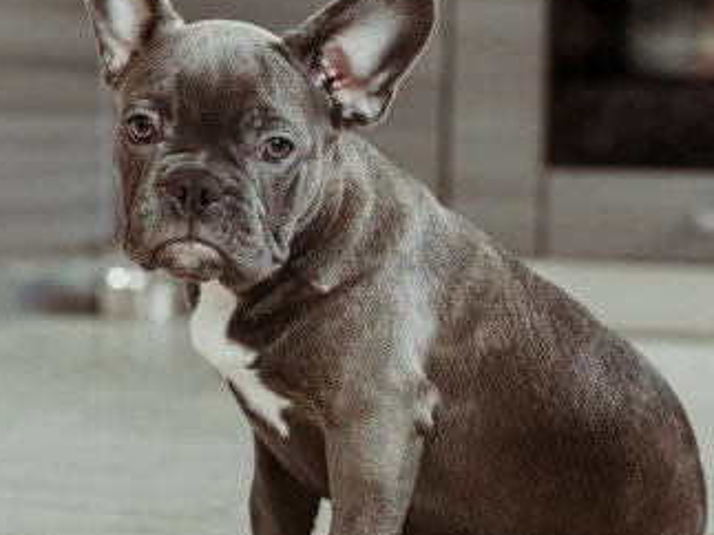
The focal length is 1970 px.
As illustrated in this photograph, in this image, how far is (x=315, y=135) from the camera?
148 cm

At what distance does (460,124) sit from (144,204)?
89.5 inches

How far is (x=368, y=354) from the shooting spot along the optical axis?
1502mm

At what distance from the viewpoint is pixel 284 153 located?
1.46m

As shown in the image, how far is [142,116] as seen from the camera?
146 cm

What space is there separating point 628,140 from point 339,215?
2114 mm

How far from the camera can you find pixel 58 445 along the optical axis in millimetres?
2484

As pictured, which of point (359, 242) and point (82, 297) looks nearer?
point (359, 242)

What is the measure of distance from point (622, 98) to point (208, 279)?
7.22 ft

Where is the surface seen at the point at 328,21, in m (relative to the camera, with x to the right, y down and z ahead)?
(-0.02, -0.19, 1.49)

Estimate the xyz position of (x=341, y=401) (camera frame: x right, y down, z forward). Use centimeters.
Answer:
(-1, 10, 150)

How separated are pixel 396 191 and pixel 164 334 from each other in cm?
202

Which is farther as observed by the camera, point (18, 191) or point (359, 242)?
point (18, 191)

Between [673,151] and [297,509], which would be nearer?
[297,509]

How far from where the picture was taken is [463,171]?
366 cm

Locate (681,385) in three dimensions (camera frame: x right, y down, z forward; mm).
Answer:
(496, 181, 3020)

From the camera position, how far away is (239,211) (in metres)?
1.42

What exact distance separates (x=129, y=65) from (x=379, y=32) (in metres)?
0.20

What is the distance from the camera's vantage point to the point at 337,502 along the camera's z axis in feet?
4.93

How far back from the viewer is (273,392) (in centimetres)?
153

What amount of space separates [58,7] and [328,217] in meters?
2.36
